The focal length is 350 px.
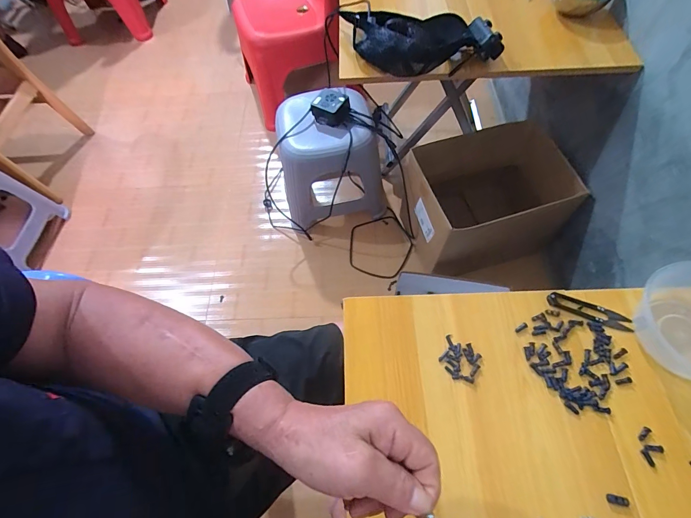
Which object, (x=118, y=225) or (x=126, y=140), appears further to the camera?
(x=126, y=140)

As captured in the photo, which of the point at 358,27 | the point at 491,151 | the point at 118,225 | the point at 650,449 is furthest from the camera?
the point at 118,225

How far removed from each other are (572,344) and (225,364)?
1.340 feet

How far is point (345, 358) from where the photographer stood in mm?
452

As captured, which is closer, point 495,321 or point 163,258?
point 495,321

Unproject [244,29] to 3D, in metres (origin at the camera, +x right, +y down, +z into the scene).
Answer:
(-0.385, -0.874, 1.333)

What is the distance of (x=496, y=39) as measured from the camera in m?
0.669

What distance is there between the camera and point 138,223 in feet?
4.223

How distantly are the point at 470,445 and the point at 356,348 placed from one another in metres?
0.168

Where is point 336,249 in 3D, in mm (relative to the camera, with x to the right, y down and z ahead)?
(-28, -29, 1120)

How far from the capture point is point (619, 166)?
2.590ft

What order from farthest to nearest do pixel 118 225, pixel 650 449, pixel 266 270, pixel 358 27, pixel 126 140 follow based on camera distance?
pixel 126 140 → pixel 118 225 → pixel 266 270 → pixel 358 27 → pixel 650 449

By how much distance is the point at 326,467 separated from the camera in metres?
0.226

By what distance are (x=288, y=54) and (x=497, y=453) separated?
52.91 inches

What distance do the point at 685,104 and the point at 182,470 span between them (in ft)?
3.047

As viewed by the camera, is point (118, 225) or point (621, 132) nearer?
point (621, 132)

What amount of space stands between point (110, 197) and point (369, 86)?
106.5cm

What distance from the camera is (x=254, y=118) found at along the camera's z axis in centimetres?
153.8

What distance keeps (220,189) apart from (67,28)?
179.4 centimetres

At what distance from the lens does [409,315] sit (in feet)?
1.520

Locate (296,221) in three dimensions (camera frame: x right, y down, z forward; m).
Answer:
(-0.156, -0.118, 1.120)

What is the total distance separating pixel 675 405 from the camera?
0.396 m

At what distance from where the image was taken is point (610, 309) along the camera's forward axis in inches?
17.94
